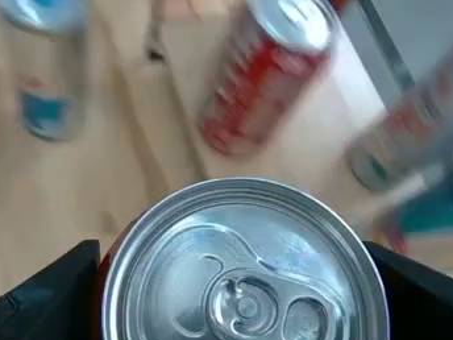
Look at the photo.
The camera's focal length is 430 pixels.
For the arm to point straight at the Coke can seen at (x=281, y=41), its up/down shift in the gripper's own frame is 5.1 centimetres up.
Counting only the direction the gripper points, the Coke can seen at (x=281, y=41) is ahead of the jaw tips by 15.4 centimetres.
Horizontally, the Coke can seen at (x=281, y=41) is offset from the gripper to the right.
